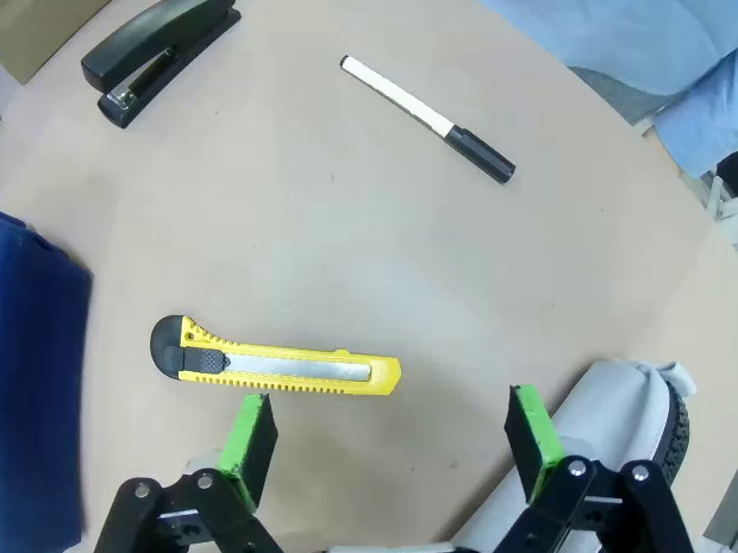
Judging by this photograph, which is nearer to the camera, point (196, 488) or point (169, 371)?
point (196, 488)

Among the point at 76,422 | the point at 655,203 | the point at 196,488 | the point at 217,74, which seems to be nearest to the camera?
the point at 196,488

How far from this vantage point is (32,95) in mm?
240

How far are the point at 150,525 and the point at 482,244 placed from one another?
0.24 m

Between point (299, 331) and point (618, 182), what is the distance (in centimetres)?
26.5

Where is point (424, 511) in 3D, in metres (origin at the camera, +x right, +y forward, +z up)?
(0.035, 0.238, -0.147)

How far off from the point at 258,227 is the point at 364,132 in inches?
3.64

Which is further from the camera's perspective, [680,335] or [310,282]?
[680,335]

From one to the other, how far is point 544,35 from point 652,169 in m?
0.15

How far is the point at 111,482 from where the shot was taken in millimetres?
213

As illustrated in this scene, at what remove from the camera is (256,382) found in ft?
0.76

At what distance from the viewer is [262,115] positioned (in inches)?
10.26

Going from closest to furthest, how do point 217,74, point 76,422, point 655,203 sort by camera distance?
1. point 76,422
2. point 217,74
3. point 655,203

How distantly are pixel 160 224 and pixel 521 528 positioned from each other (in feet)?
0.81

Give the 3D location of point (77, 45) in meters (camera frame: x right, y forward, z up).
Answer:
(-0.232, 0.250, 0.187)

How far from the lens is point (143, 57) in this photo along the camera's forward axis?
0.22 m

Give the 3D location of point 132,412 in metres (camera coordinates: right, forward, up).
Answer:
(-0.144, 0.223, -0.082)

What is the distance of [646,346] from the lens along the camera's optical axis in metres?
0.28

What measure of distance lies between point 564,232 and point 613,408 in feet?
0.42

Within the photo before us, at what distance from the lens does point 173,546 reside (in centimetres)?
8.6

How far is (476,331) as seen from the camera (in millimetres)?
259

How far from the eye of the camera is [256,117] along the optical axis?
0.26 m
